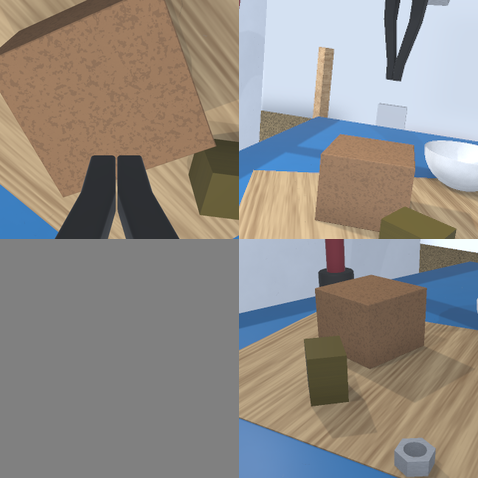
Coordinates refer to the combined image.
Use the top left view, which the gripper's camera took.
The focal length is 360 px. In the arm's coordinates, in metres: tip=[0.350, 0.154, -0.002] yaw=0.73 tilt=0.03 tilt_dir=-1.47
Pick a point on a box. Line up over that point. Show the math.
Box: at (101, 88)
Spot straight below the gripper: (118, 80)
Offset right in the image ≈ -0.011 m
Offset up in the image ≈ -0.005 m
Image right, in the arm's axes = (cos(yaw), sin(yaw)) = (cos(0.73), sin(0.73)) = (0.745, 0.667)
Image up, in the arm's axes = (-sin(yaw), cos(yaw)) = (-0.667, 0.745)
Move = offset right × image right + offset up × image up = -0.011 × (0.745, 0.667) + (-0.005) × (-0.667, 0.745) = (-0.005, -0.011) m
Goal = tip + move = (0.350, 0.154) + (-0.005, -0.011) = (0.345, 0.143) m
Distance to move = √((-0.005)² + (-0.011)²) = 0.012 m
Lined up before moving (within 0.02 m)? 0.012 < 0.02, so yes
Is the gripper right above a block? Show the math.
Block: at (235, 181)
Spot straight below the gripper: (118, 80)
Offset right in the image ≈ 0.095 m
Offset up in the image ≈ -0.098 m
Image right, in the arm's axes = (cos(yaw), sin(yaw)) = (cos(0.73), sin(0.73)) = (0.745, 0.667)
Image up, in the arm's axes = (-sin(yaw), cos(yaw)) = (-0.667, 0.745)
Move = offset right × image right + offset up × image up = 0.095 × (0.745, 0.667) + (-0.098) × (-0.667, 0.745) = (0.136, -0.010) m
Goal = tip + move = (0.350, 0.154) + (0.136, -0.010) = (0.486, 0.144) m
Distance to move = √(0.136² + (-0.010)²) = 0.136 m
Lined up (within 0.02 m)? 0.136 ≥ 0.02, so no
